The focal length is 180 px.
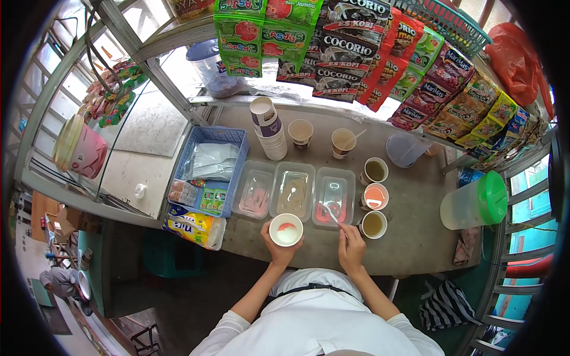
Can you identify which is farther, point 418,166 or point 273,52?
point 418,166

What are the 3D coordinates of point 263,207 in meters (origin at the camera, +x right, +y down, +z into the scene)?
(-0.068, 0.101, 0.560)

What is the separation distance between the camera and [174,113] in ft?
2.045

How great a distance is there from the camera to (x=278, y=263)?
0.410 meters

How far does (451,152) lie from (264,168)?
799mm

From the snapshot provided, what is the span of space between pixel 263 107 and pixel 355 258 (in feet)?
1.354

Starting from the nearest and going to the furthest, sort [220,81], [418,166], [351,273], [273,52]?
[273,52], [351,273], [220,81], [418,166]

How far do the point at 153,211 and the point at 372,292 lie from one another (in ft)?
2.231

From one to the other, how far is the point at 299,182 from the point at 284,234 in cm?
18.2

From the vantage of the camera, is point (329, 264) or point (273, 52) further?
point (329, 264)

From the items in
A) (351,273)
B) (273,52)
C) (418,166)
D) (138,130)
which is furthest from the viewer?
(138,130)

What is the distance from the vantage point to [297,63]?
0.841 feet

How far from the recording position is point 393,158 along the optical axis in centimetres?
57.6

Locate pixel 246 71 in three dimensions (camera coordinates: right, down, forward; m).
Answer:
(-0.073, -0.195, 0.298)

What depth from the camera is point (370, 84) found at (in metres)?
0.246

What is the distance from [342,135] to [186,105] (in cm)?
49.9

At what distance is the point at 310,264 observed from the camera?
48.9cm

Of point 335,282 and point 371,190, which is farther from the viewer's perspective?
point 371,190

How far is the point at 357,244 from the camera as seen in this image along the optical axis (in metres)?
0.382

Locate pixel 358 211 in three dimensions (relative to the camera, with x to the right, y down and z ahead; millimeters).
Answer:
(234, 116, 546)

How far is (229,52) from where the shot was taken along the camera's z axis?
0.774ft

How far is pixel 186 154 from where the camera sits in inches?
22.58

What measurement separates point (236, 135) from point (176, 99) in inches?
9.38
